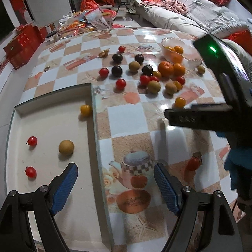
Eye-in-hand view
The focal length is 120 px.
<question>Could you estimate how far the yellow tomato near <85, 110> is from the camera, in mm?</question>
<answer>about 200 millimetres</answer>
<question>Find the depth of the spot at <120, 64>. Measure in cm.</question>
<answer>about 28.3 centimetres</answer>
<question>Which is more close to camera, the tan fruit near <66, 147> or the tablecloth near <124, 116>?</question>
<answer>the tan fruit</answer>
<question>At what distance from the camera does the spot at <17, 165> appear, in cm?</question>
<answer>about 16.7 centimetres</answer>
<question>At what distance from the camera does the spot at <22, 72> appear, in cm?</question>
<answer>about 117.7 centimetres</answer>
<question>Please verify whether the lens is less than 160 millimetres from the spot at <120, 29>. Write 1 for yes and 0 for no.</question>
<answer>0</answer>
